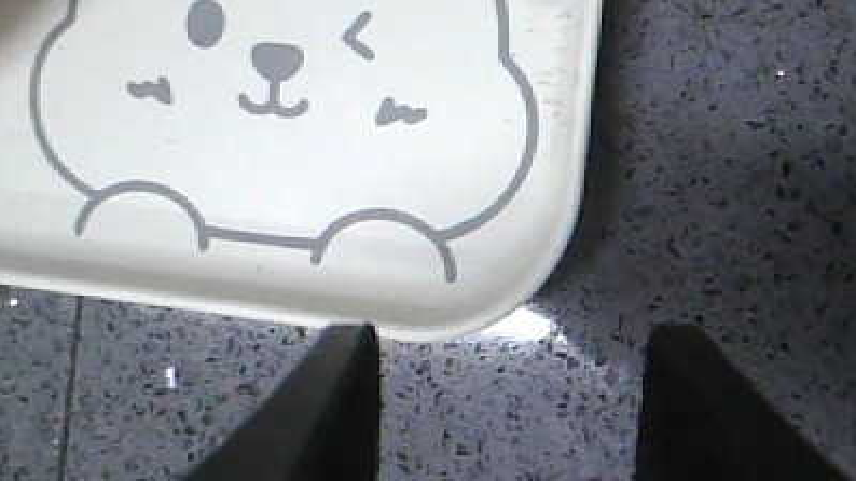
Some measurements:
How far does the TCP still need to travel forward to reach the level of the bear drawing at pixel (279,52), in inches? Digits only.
4.6

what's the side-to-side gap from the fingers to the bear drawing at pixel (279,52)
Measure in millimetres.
49 to the left

